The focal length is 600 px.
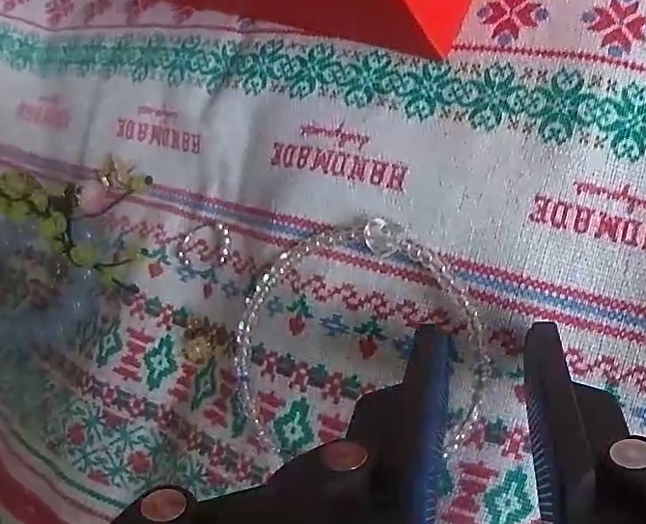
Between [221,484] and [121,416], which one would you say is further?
[121,416]

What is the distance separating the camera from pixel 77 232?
0.19 meters

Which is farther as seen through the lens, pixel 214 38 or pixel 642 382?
pixel 214 38

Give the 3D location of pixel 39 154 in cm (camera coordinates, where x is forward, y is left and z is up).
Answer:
(21.6, 11.5, 3.7)

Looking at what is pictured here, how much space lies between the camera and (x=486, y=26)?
0.14 meters

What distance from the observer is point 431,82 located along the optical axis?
143mm

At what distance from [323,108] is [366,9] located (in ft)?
0.10

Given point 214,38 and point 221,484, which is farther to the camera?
point 214,38

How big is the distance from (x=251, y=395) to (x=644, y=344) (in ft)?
0.32

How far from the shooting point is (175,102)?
182mm

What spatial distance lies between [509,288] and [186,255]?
9.3 centimetres

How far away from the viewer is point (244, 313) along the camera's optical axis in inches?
6.25

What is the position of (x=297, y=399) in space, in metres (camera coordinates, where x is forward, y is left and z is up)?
(0.145, 0.007, -0.034)

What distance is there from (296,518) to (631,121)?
107 millimetres

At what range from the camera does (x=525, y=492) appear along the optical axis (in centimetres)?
11.8

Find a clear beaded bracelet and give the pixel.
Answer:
[351, 285]

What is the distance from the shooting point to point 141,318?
0.17 meters

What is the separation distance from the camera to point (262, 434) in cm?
14.8
